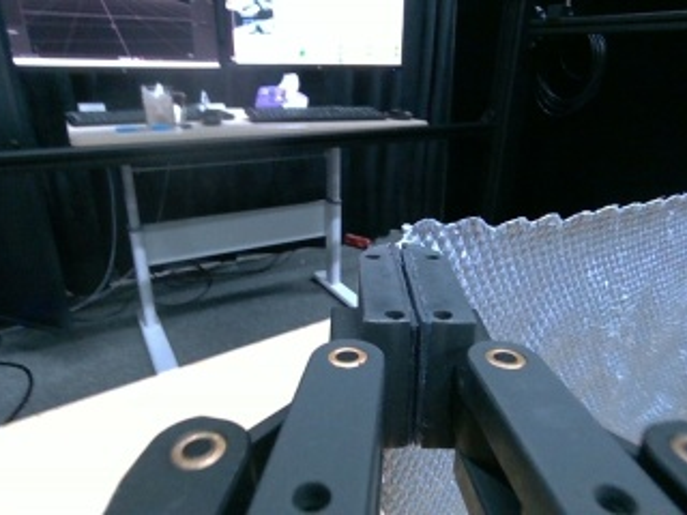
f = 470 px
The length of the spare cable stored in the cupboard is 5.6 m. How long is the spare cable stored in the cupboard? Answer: 5.6 m
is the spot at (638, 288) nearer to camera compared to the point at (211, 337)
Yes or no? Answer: Yes.
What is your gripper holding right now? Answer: Nothing, its fingers are closed together.
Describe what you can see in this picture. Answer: Your closed black gripper is in front of a pale tabletop and a silvery, bubble-textured sheet, with a desk, two screens and dark curtains in the background.
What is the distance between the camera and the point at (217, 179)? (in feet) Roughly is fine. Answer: 6
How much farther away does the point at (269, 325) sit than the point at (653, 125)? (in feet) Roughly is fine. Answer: 2
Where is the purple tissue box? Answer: The purple tissue box is on the desk in the background, next to a keyboard.
